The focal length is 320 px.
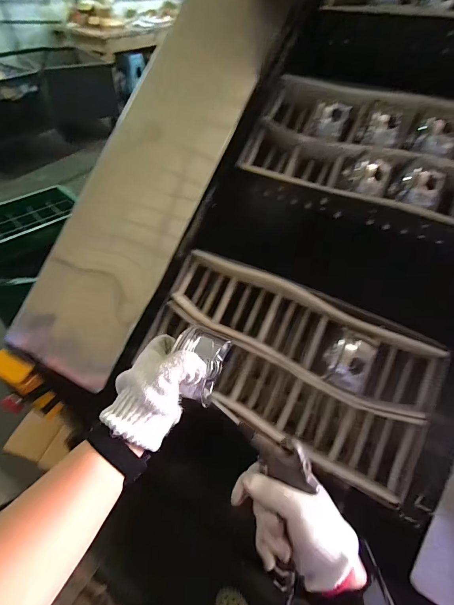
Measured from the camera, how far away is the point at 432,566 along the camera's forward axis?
42.7 centimetres

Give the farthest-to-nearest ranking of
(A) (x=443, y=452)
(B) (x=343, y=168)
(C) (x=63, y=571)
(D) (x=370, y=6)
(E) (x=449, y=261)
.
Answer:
(D) (x=370, y=6) > (B) (x=343, y=168) > (E) (x=449, y=261) > (A) (x=443, y=452) > (C) (x=63, y=571)

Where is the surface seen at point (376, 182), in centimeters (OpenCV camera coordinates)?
(24.0, -19.3, 50.7)

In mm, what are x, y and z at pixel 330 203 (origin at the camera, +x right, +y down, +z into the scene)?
(189, -182, 578)

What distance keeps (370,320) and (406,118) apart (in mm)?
365

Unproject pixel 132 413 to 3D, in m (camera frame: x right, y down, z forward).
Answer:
(-0.093, 0.109, 0.310)

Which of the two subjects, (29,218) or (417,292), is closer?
(417,292)

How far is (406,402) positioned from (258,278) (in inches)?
11.56

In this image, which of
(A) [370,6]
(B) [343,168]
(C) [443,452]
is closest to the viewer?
(C) [443,452]

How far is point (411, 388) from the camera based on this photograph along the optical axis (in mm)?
466

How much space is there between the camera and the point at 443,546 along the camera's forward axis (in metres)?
0.430

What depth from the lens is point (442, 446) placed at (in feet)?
1.409

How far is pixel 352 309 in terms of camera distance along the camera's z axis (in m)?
0.494

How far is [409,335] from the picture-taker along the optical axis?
0.454 metres

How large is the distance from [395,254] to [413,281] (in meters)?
0.057

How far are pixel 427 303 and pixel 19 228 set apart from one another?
1646 mm

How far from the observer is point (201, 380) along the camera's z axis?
0.345 m

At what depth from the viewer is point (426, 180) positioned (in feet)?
1.551

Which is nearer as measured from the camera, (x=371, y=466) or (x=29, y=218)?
(x=371, y=466)

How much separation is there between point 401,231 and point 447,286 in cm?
11.5

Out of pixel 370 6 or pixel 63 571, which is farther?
pixel 370 6

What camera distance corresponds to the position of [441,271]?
51.6cm

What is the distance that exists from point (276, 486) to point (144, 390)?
0.528ft
